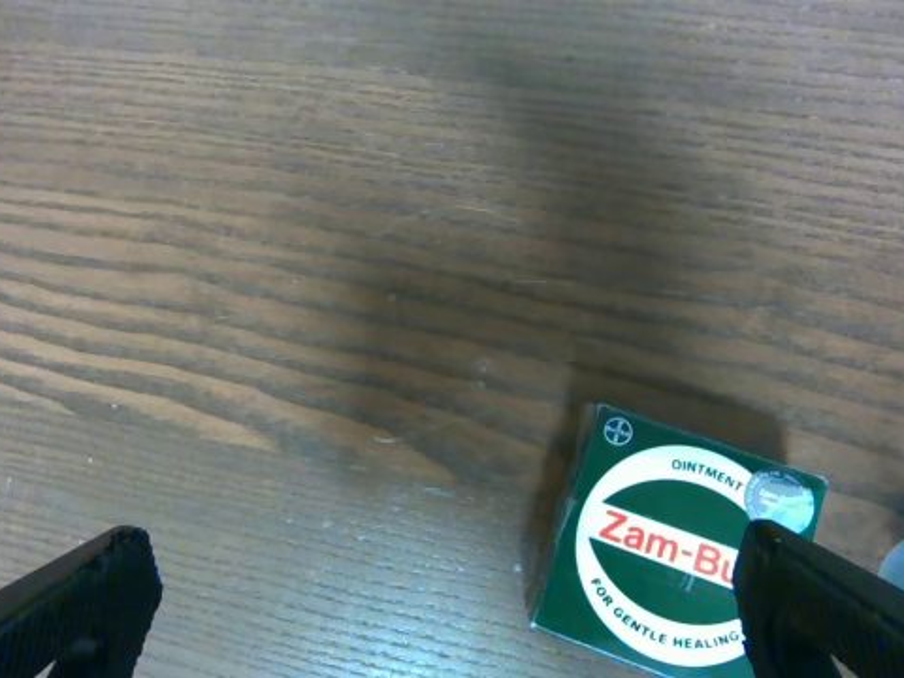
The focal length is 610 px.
gap fingertips the small green Zam-Buk box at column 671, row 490 ... 9.6 cm.
